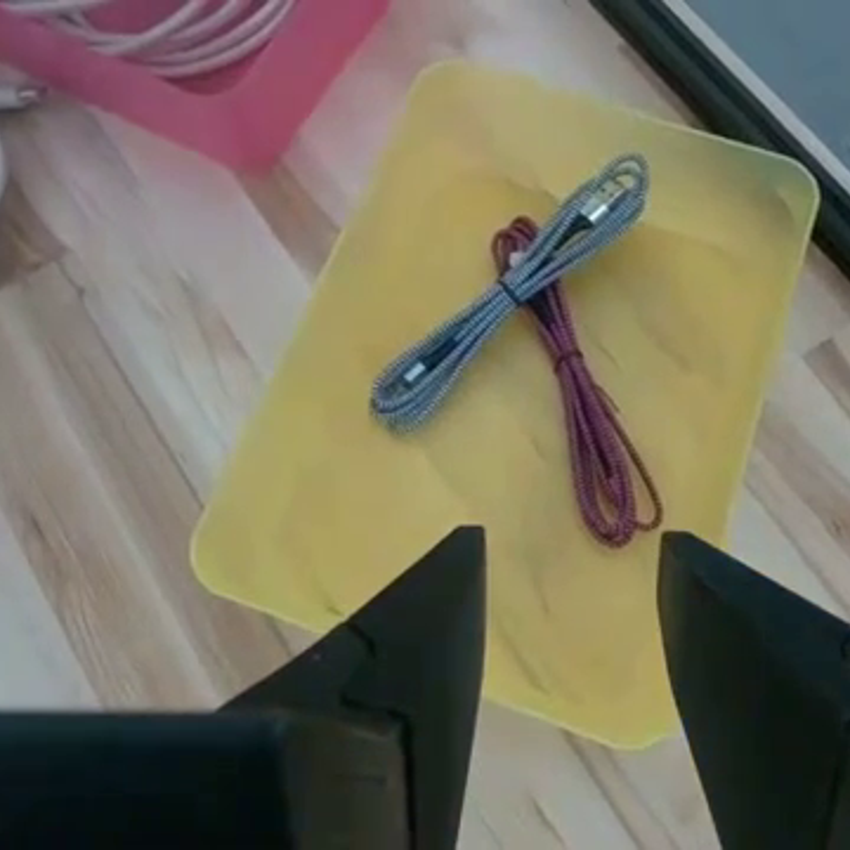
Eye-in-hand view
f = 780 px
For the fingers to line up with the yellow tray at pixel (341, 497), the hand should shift 3.3 in to the left.
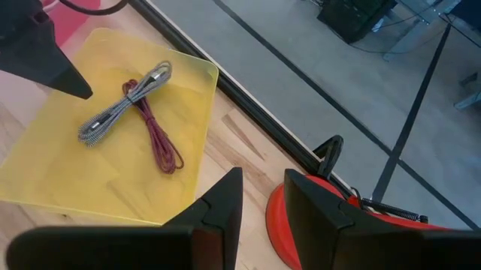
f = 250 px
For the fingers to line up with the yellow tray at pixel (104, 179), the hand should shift 7.4 in to the left.
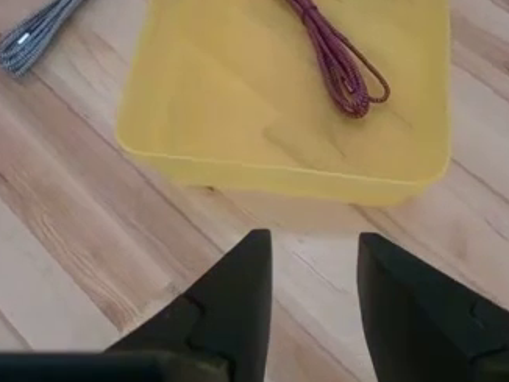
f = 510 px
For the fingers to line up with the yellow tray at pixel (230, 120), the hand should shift 1.5 in to the left.
